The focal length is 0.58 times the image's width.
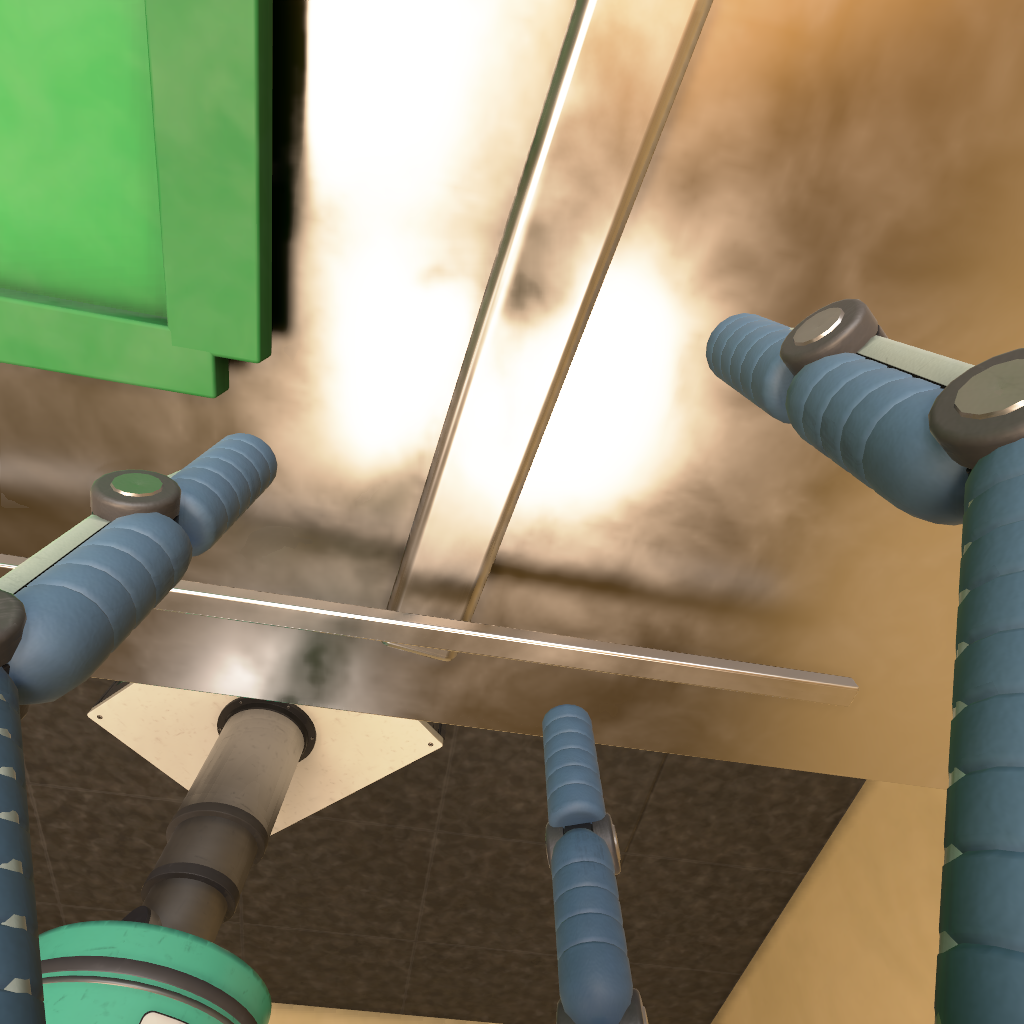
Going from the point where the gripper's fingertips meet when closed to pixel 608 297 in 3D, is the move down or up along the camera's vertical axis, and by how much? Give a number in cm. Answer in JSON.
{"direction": "up", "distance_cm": 10.8}

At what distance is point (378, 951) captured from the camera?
2.166m

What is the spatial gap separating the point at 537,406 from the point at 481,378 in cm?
3.0

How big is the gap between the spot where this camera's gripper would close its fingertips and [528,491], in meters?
0.174

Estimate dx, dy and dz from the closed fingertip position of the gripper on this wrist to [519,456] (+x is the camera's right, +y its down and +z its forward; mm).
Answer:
(3, -33, 142)

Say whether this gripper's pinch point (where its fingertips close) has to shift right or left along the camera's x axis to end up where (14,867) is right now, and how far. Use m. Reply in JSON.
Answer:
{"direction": "left", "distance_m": 0.051}

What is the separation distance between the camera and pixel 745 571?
36.3cm

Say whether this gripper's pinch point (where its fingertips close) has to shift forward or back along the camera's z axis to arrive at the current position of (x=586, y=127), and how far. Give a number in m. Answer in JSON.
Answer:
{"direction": "forward", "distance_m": 0.078}

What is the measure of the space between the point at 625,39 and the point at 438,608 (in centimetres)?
27.8

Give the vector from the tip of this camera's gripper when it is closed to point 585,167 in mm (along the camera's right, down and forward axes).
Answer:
(29, -147, 84)

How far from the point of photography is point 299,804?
1344 mm

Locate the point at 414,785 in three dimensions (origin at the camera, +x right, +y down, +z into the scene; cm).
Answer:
(-28.5, 79.9, 178.0)

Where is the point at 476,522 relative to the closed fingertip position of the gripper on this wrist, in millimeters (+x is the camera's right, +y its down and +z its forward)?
(-20, 1, 159)

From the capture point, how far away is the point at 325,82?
0.835ft

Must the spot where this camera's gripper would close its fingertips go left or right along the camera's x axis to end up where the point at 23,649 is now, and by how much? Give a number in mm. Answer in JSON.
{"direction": "left", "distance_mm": 67}

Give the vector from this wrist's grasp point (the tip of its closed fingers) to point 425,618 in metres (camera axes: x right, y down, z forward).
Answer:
(-0.046, 0.051, 0.152)

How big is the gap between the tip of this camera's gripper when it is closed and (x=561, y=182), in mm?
168

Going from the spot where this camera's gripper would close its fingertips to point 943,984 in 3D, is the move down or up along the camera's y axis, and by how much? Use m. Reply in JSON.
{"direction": "down", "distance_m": 0.027}

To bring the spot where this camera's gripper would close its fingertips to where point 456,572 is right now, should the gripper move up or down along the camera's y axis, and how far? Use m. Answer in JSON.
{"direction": "down", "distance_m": 0.029}

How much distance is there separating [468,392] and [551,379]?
0.040 m
